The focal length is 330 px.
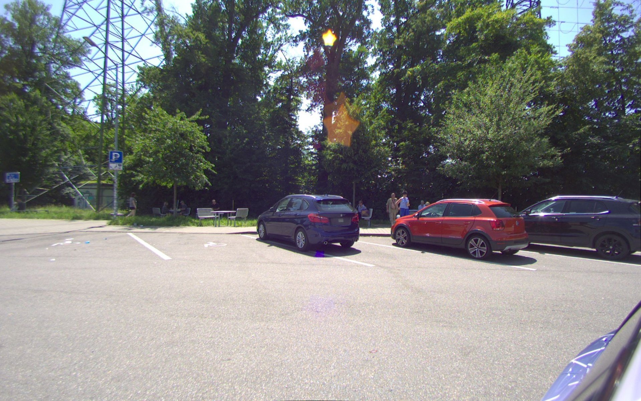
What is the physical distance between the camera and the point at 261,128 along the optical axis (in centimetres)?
2850

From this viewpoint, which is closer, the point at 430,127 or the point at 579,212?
the point at 579,212

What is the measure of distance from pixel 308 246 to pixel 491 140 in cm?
1224

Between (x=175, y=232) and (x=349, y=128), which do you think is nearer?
(x=175, y=232)

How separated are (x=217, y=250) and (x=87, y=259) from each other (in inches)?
117

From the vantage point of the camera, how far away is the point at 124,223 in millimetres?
16562

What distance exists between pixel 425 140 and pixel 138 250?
23.6m

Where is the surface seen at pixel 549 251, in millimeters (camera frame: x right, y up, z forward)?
(6652, -1492, 9446)

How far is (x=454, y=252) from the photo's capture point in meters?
9.16

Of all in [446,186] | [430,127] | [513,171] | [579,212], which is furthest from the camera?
[430,127]

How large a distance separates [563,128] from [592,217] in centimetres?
1609

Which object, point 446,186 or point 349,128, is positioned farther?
point 446,186

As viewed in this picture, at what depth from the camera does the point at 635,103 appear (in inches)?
874

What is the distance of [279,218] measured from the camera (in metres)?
10.4

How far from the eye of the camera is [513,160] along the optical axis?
16.1 metres

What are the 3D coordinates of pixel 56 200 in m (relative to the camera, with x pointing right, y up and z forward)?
(-36.73, -0.52, 46.83)

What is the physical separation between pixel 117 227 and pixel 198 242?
23.7ft

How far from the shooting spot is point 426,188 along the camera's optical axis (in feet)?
81.2

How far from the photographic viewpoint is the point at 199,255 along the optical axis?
8.37m

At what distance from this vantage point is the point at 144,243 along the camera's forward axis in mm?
10448

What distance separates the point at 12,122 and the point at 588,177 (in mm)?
41817

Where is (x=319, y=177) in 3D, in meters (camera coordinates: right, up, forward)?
(0.30, 1.62, 29.69)

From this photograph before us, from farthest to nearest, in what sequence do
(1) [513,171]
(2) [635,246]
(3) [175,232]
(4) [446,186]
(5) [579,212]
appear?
(4) [446,186]
(1) [513,171]
(3) [175,232]
(5) [579,212]
(2) [635,246]
